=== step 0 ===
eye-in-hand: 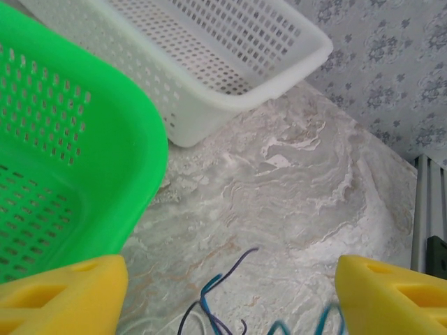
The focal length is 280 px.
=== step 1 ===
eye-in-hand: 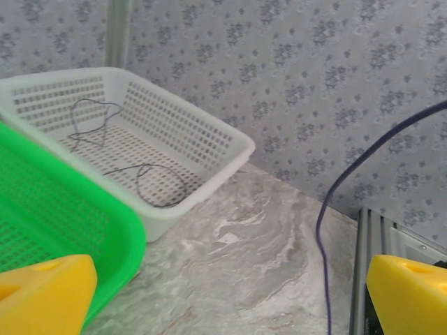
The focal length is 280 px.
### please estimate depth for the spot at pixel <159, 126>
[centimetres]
~54.9cm.

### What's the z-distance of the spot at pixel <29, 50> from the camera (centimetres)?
~54.2cm.

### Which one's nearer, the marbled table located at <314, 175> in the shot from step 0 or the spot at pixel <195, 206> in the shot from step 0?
The spot at pixel <195, 206> in the shot from step 0.

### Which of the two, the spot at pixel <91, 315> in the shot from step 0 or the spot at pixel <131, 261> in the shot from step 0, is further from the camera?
The spot at pixel <131, 261> in the shot from step 0.

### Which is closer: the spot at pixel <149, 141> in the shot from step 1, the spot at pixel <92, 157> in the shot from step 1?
The spot at pixel <92, 157> in the shot from step 1.

